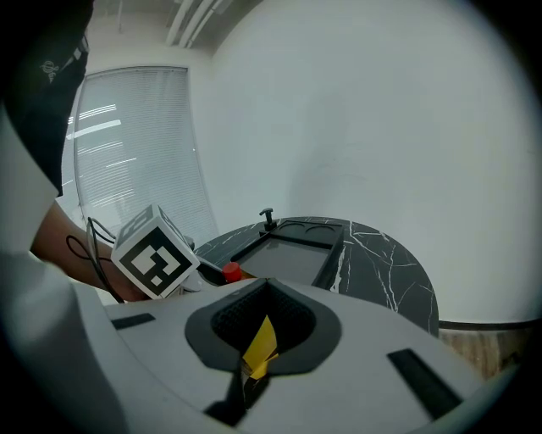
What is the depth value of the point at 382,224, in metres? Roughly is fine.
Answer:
Around 0.49 metres.
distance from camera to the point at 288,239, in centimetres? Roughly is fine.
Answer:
Roughly 35 centimetres from the viewpoint.
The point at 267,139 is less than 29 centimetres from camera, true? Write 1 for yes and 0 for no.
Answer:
0
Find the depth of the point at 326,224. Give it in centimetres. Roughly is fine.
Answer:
It's 37 centimetres away.
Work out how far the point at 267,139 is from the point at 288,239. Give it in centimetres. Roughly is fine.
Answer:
It's about 64 centimetres.
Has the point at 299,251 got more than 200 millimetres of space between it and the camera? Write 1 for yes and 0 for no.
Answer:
1
